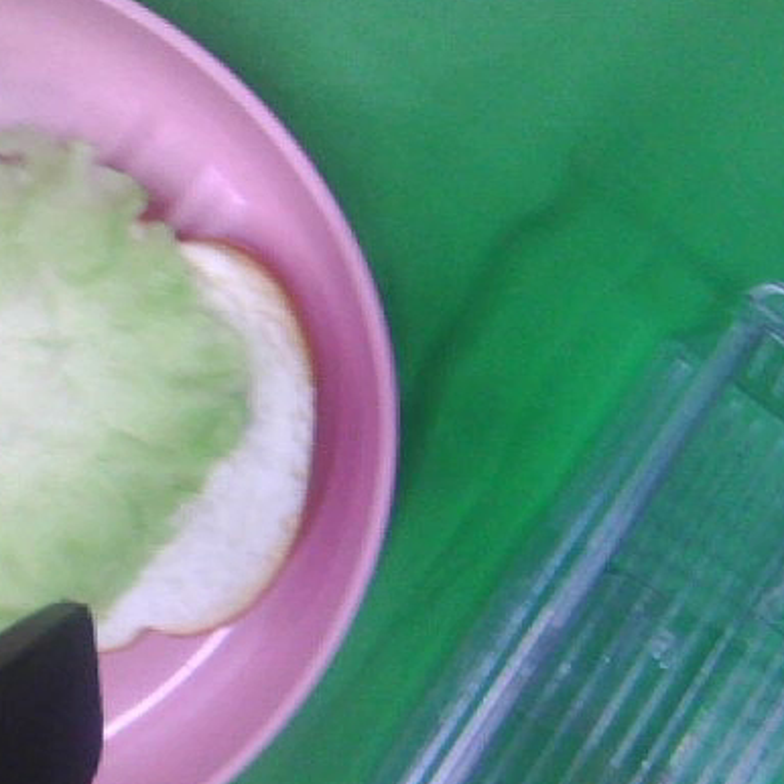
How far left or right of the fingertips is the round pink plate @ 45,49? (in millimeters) Best guess: 92mm left.
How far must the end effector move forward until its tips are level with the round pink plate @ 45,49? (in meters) Close to 0.134m.
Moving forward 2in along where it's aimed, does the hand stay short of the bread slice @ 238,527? Yes
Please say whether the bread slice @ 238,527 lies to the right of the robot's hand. No
